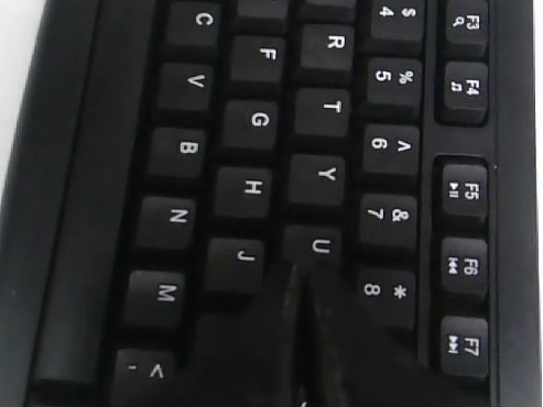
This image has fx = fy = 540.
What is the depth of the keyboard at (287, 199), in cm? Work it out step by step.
True size ≈ 14.2 cm
Endpoints: (4, 199), (534, 199)
Apparent size = 534 - 4 = 530 px
Depth = focal length × true size / apparent size = 540 × 14.2 / 530 = 14.5 cm
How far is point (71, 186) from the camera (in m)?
0.15
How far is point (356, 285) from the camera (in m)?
0.14
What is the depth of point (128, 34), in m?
0.15
